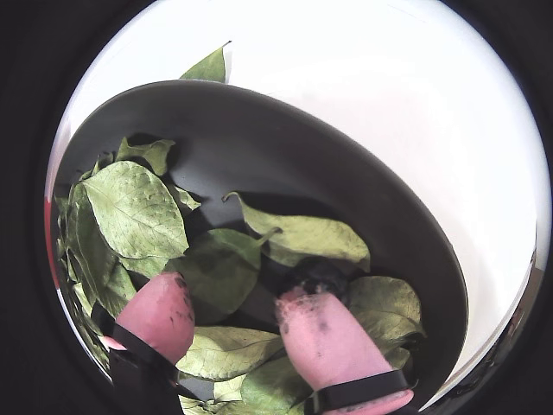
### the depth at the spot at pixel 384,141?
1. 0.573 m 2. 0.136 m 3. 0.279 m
2. 0.136 m

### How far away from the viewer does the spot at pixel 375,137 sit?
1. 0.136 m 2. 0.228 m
1. 0.136 m

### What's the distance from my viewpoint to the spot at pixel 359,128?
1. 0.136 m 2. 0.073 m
1. 0.136 m

